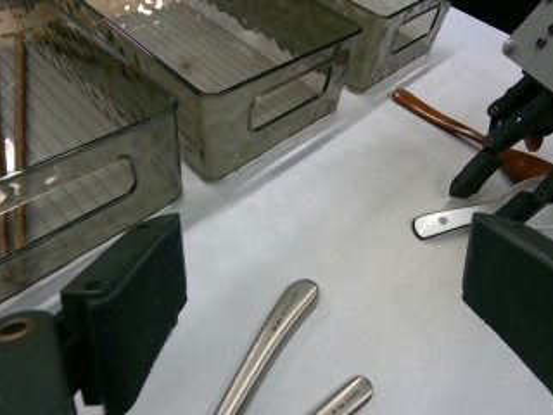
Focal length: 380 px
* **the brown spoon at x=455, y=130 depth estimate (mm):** 335
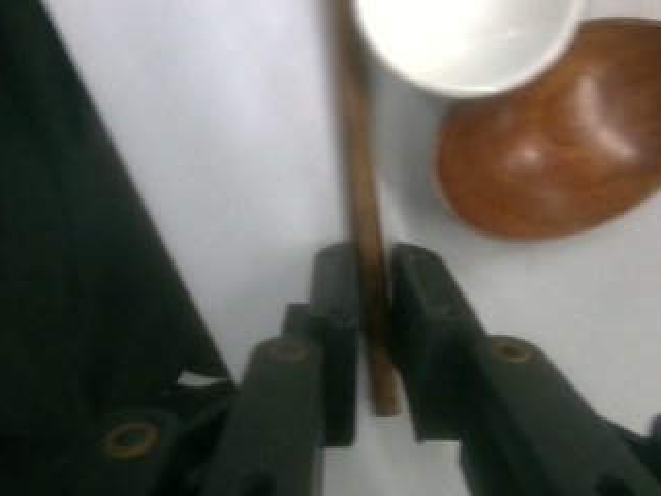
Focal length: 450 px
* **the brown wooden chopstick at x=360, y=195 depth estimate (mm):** 104
